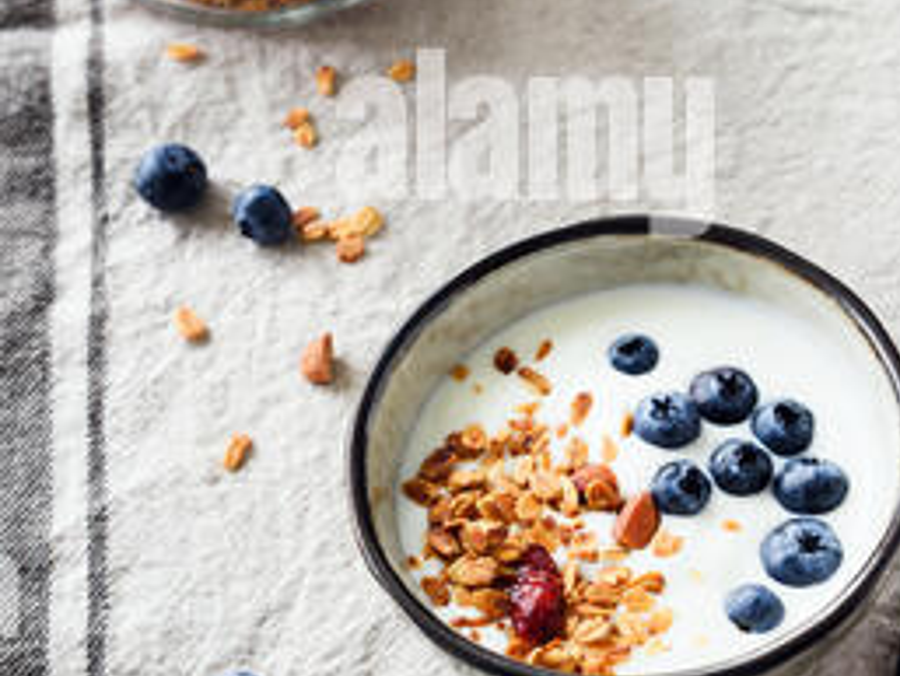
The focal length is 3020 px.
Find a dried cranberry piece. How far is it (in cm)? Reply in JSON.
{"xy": [537, 597], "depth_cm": 65.3}
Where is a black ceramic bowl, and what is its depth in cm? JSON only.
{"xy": [586, 274], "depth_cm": 70.8}
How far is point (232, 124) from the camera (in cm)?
79.8
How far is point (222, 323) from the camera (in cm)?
75.4
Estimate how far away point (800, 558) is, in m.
0.652
